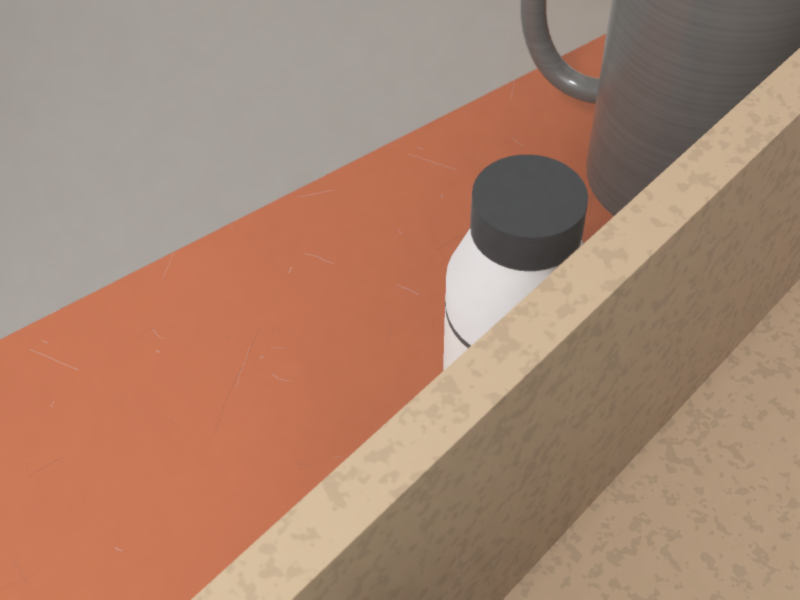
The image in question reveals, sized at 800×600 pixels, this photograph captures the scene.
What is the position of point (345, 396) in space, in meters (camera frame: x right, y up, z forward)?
(-0.018, -0.033, 0.389)

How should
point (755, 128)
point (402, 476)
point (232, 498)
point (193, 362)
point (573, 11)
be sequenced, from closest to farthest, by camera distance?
point (402, 476) < point (755, 128) < point (232, 498) < point (193, 362) < point (573, 11)

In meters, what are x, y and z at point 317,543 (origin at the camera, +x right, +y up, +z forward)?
(-0.016, -0.047, 0.223)

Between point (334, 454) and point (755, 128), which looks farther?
point (334, 454)

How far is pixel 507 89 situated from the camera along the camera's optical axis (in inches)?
19.18

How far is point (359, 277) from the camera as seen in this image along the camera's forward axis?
1.386 feet

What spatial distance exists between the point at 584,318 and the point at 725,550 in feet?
0.425

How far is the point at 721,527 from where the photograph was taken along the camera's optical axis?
353mm

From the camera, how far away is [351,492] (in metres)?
0.230

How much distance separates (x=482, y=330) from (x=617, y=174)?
13.8 centimetres

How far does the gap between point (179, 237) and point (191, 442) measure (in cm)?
99.5

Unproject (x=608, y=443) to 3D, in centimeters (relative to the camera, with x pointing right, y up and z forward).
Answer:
(6.1, -4.2, 33.4)

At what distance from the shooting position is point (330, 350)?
0.402 meters

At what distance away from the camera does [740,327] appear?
0.384 metres

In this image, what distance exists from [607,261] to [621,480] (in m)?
0.119

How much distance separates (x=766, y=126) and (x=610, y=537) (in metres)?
0.133

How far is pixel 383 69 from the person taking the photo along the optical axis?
153.4 cm

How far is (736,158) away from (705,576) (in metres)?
0.130

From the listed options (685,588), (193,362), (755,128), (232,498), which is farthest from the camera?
(193,362)

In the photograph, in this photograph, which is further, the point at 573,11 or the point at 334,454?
the point at 573,11

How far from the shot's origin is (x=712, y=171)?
0.937 feet

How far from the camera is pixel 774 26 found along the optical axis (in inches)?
13.99
